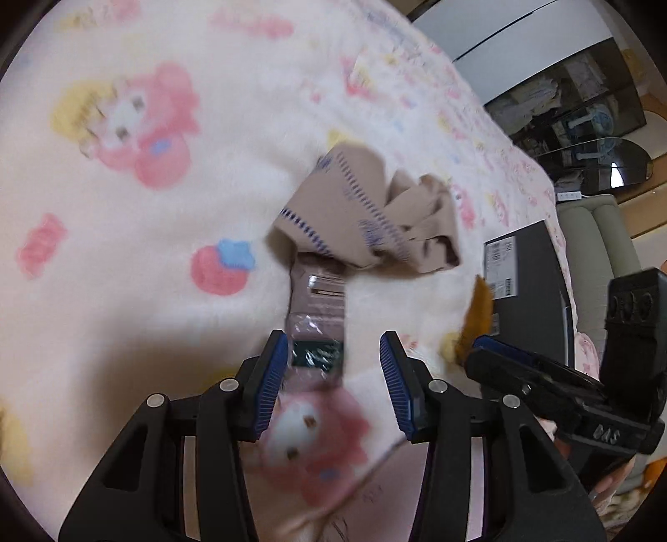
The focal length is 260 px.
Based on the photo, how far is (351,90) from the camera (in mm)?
245

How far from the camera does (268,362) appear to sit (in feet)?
0.296

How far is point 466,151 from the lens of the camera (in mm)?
385

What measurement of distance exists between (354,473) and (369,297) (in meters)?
0.116

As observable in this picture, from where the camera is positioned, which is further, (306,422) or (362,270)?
(362,270)

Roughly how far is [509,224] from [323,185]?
47.8cm

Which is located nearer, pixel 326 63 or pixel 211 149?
pixel 211 149

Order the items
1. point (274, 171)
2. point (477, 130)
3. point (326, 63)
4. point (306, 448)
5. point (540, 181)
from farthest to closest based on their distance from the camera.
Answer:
point (540, 181), point (477, 130), point (326, 63), point (274, 171), point (306, 448)

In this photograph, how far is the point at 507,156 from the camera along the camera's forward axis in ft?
2.405

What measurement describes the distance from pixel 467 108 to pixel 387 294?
76.5 cm

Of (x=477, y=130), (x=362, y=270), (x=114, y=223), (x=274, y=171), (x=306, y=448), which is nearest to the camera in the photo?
(x=114, y=223)

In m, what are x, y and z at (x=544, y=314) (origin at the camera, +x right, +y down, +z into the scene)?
(0.240, 0.047, 0.213)

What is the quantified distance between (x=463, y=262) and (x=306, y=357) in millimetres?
210

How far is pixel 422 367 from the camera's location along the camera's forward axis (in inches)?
3.48

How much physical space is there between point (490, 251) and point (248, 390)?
1.200 ft

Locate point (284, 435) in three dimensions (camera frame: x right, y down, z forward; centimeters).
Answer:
(-2.4, 8.2, 10.9)

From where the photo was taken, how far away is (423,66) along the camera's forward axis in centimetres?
49.4

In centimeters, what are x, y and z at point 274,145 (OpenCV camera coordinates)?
(-3.6, -8.0, 14.5)

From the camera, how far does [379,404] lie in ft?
0.485

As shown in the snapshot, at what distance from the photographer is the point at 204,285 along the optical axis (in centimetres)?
11.0

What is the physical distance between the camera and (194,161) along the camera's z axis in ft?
0.374

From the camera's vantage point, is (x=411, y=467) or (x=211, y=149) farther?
(x=411, y=467)

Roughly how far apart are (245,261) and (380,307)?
9.4cm
